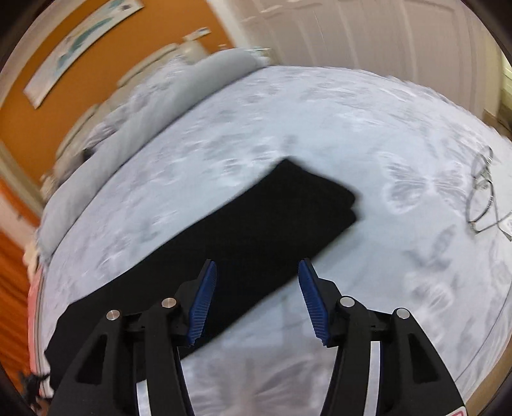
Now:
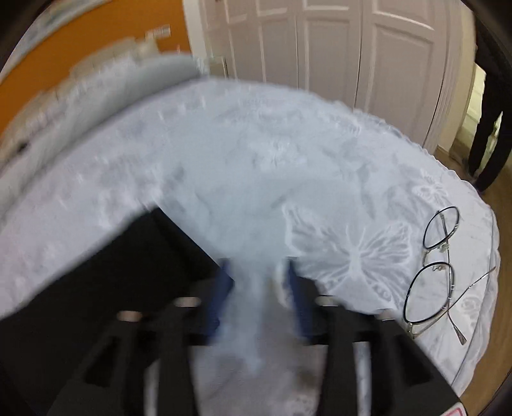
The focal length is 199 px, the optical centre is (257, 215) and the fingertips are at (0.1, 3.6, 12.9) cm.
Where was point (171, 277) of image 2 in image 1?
[316, 200]
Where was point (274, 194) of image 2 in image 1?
[368, 146]
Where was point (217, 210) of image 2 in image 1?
[332, 159]
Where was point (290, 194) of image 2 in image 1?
[378, 145]
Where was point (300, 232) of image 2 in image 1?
[392, 167]
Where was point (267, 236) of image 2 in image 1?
[371, 171]
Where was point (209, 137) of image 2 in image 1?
[303, 113]
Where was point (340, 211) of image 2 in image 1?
[414, 154]
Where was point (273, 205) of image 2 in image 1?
[369, 153]
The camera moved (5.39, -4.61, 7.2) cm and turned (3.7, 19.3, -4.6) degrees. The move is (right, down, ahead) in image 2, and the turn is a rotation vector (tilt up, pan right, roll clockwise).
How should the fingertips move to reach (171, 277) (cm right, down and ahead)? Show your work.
Match in image 1: (316, 200)
Lens distortion: too large to triangulate
Depth ~ 13.3 cm
Right of the camera ~ -6.3 cm
Down from the camera ~ 4.6 cm
Offset = (right, down, depth) - fingertips = (-6.3, 4.6, 13.3) - (0.1, 3.6, 12.9) = (-6.4, 1.0, 0.4) cm
If I closed now, would that point be between the fingertips? no
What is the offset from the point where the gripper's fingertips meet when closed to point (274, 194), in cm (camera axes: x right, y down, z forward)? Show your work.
Match in image 1: (368, 146)
Lens distortion: too large to triangulate
Depth ~ 19.1 cm
Right of the camera = (x - centre x) * depth / focal length = (274 - 257) * 19.1 / 199 = 1.6 cm
Down from the camera = (y - centre y) * depth / focal length = (194 - 215) * 19.1 / 199 = -2.0 cm
Offset = (right, down, depth) - fingertips = (1.6, -2.0, 19.1) - (0.1, 3.6, 12.9) = (1.5, -5.6, 6.2) cm
If I closed now, would that point be between the fingertips? no
